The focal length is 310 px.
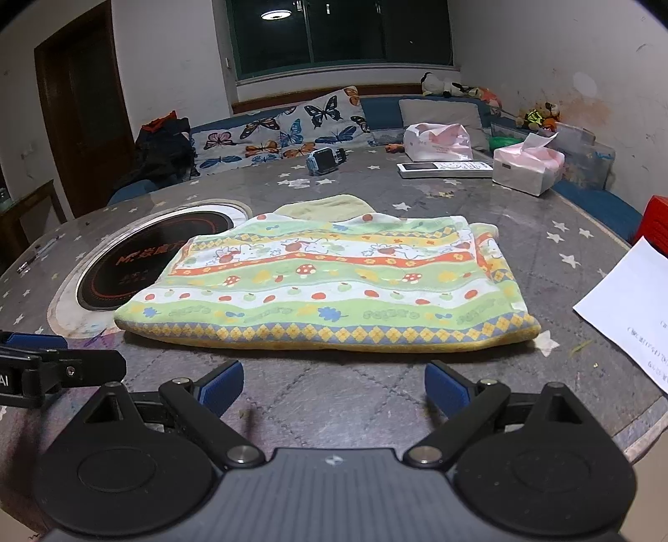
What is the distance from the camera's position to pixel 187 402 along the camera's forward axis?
7.3cm

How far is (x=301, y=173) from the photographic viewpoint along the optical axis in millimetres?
518

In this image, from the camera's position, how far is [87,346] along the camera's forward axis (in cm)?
21.8

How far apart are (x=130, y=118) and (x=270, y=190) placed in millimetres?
2153

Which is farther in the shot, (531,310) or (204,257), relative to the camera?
(204,257)

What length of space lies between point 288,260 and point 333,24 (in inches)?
115.78

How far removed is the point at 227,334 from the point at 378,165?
43.3 centimetres

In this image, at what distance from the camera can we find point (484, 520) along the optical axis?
0.035 metres

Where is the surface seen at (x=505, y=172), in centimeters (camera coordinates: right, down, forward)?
(25.5, -17.3, 39.0)

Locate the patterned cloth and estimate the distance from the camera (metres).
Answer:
(330, 287), 0.211 metres

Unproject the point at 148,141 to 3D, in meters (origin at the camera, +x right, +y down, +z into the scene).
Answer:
(-1.099, -0.868, 1.439)

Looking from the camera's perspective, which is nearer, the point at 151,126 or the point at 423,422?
the point at 423,422

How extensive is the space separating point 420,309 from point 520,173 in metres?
0.331

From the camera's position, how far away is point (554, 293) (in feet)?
0.690

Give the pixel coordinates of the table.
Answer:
[317,400]

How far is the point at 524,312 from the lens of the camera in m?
0.166

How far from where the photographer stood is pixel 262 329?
190mm

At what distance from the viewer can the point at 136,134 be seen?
1.755 meters

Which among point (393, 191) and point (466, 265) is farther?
point (393, 191)
